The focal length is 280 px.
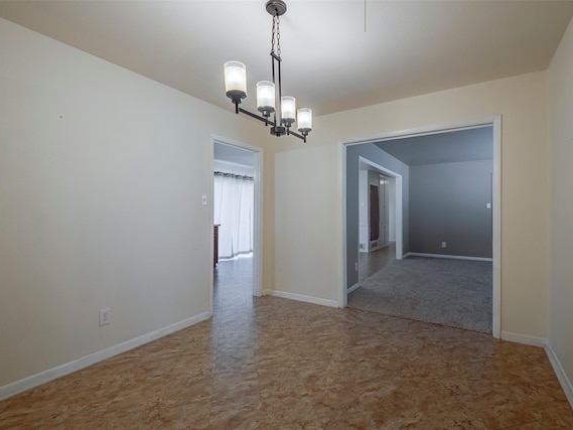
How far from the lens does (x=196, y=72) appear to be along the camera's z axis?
8.36 feet

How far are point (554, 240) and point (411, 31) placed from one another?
1.95 meters

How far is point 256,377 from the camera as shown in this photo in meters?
2.08

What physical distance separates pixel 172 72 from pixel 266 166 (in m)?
1.77

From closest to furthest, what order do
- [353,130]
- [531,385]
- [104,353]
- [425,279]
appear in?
[531,385] → [104,353] → [353,130] → [425,279]

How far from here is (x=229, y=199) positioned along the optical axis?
278 inches

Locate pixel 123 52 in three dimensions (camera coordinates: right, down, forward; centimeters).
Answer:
(-128, -128, 228)

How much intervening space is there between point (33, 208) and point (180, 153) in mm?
1289

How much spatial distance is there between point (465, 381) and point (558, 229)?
1.32 m

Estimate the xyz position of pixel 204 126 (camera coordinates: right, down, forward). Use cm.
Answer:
(-91, -100, 323)

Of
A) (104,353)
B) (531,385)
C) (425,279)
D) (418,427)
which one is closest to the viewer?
(418,427)

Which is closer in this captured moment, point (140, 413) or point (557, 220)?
point (140, 413)

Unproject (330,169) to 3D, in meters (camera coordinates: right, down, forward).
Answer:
(0.57, -0.57, 3.56)

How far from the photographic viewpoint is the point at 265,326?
2.98 m

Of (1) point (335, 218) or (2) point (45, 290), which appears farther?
(1) point (335, 218)

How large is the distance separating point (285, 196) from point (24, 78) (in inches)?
107

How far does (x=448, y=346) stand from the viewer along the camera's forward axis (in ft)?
7.97

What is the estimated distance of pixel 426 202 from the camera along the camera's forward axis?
24.7 feet

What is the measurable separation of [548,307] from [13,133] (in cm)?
429

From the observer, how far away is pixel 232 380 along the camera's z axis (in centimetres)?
205

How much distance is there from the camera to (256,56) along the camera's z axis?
7.44 feet

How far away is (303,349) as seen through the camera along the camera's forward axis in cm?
246

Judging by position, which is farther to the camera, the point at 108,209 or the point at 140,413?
the point at 108,209
